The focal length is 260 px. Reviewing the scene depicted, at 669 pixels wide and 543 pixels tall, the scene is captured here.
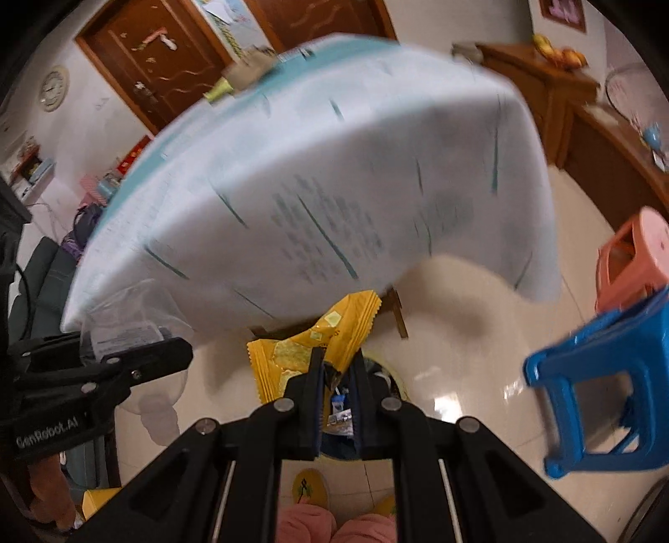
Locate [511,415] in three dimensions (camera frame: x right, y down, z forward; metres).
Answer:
(0.474, 0.345, 0.500)

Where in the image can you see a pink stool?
(631, 259)

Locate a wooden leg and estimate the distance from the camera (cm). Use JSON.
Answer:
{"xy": [399, 313], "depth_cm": 64.8}

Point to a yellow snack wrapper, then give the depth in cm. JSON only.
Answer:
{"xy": [309, 334], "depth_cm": 12.8}

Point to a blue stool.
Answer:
(593,376)

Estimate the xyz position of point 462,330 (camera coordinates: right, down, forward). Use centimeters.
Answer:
(36.3, 12.3, 65.9)

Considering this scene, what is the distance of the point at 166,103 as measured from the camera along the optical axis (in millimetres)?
1408

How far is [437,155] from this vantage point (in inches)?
6.07

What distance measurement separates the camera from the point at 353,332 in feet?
0.383

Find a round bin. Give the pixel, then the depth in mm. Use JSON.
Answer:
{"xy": [401, 386], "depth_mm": 432}

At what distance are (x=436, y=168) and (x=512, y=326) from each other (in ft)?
2.139

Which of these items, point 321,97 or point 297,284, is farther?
point 297,284

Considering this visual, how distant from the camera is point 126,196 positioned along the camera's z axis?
1.043 feet

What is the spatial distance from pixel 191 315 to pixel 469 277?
2.428 ft

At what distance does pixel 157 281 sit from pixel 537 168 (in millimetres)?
350

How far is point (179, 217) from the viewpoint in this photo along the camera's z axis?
0.531 feet

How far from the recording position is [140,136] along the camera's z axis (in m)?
1.418

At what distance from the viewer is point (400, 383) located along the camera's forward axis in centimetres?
43.7

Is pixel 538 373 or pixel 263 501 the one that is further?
pixel 538 373

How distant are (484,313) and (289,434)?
2.422 ft

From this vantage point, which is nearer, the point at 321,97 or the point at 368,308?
the point at 368,308

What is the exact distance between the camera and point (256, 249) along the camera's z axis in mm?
199
